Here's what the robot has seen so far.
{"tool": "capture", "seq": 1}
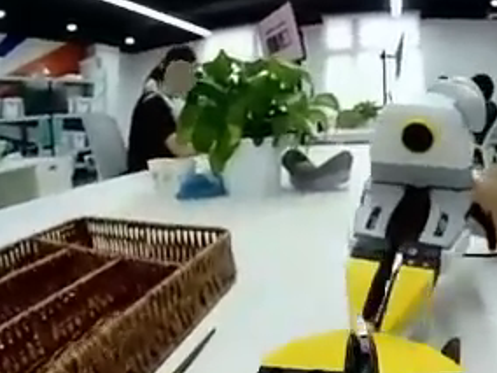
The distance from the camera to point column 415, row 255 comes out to 20.0 centimeters.
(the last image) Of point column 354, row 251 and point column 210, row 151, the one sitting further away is point column 210, row 151.
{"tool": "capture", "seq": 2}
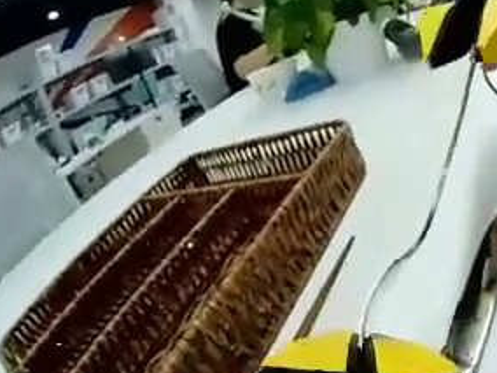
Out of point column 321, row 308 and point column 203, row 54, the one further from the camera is point column 203, row 54.
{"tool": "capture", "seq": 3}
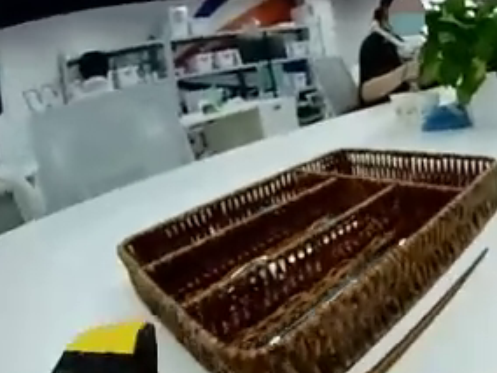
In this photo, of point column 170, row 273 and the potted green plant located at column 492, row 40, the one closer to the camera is point column 170, row 273.
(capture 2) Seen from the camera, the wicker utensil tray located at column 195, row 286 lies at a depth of 28.0 centimeters.
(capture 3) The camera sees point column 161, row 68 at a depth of 443.8 centimeters.
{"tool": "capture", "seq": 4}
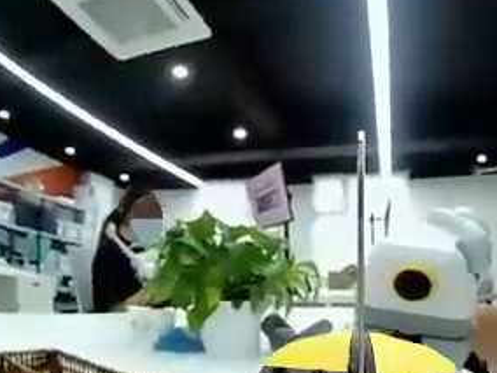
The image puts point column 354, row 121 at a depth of 396.4 centimeters.
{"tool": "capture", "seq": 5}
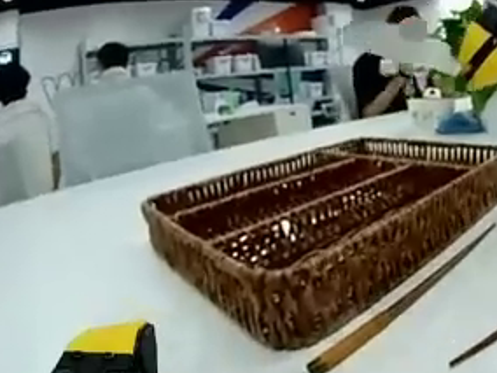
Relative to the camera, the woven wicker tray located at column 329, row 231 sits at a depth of 31.4 centimeters.
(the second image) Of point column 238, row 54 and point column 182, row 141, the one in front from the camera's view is point column 182, row 141.
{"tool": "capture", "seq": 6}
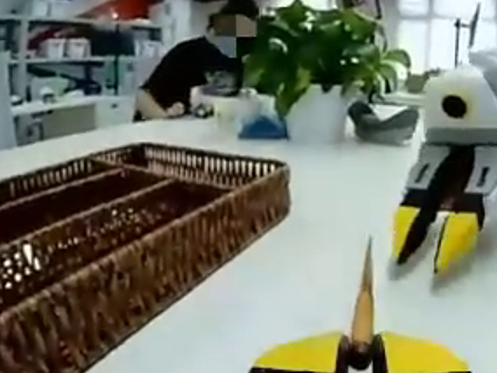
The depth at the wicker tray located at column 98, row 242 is 28.6 centimeters.
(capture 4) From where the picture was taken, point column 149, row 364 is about 63.2 centimeters away.
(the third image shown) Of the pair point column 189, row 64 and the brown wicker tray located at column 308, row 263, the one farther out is point column 189, row 64.
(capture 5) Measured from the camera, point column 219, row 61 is 427.4 centimeters away.
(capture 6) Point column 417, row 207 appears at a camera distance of 26.7 centimeters.
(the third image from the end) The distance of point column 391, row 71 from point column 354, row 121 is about 106.8 centimeters.
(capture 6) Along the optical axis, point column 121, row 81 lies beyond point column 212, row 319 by 356.6 centimeters.
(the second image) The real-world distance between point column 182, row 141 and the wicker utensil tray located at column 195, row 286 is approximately 74.9 centimeters.
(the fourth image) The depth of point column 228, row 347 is 74.7 centimeters.
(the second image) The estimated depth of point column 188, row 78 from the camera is 175.6 centimeters.
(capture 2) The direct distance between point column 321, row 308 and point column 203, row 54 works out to 187.6 centimeters.
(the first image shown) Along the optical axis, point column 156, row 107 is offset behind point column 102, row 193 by 66.4 centimeters.
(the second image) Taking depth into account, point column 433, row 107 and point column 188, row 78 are 152.0 centimeters apart.
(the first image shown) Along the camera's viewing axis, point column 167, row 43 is 554.9 centimeters out.
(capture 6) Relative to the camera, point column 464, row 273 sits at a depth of 24.2 centimeters.
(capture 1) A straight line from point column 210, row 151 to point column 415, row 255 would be 59.1 centimeters long.
